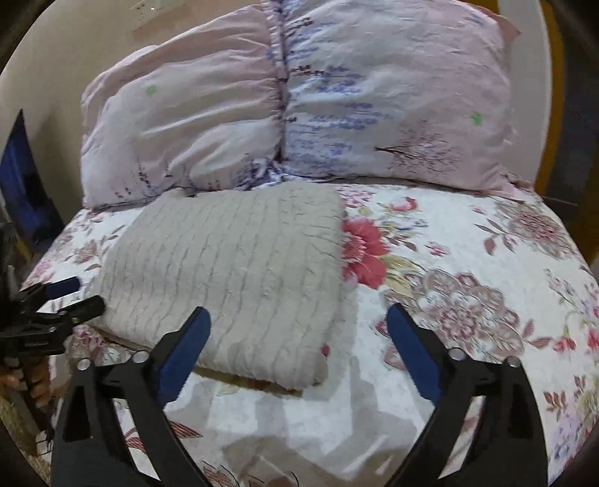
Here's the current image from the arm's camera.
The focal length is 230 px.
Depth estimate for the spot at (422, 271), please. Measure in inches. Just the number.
8.4

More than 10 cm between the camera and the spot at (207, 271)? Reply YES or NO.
YES.

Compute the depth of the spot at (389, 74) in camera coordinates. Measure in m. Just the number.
0.252

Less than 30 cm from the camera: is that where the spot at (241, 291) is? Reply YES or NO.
YES.

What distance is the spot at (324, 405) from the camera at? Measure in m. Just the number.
0.129

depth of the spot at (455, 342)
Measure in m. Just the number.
0.149

